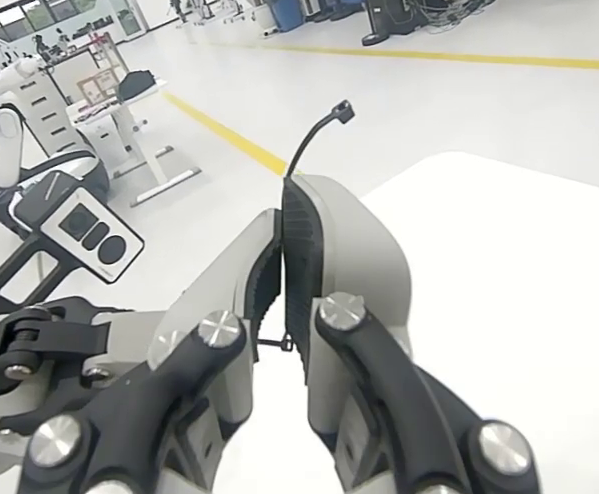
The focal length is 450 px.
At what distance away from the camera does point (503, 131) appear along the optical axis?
2043mm

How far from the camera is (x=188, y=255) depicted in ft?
6.72

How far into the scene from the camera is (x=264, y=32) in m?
5.13

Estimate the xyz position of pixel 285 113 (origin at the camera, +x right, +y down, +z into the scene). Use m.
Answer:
(-0.108, -0.963, 3.099)

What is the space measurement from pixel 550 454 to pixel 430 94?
2564 mm

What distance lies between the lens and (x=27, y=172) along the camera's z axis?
273.7 centimetres

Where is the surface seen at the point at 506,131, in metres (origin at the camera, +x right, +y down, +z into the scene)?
(0.941, -0.539, 2.033)

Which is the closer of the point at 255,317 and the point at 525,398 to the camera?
the point at 255,317

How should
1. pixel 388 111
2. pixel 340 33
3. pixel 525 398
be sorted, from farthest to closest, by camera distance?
pixel 340 33
pixel 388 111
pixel 525 398

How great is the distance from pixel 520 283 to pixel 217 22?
6.39 m

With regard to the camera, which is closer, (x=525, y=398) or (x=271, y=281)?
(x=271, y=281)

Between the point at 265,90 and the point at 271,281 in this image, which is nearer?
the point at 271,281

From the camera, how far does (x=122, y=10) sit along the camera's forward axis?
5.83 meters

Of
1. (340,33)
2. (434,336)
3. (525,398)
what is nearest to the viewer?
(525,398)

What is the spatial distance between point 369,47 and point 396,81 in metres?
0.97

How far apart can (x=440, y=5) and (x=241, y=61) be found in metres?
2.09

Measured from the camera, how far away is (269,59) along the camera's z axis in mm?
4375

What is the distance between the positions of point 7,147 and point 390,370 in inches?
123.33

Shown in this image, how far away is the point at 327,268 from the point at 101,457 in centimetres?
5.4

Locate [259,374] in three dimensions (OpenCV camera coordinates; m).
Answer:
(-0.043, 0.128, 0.473)

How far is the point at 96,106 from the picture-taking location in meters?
2.59

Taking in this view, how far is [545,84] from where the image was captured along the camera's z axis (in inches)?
88.65

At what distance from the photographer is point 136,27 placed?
5979 mm
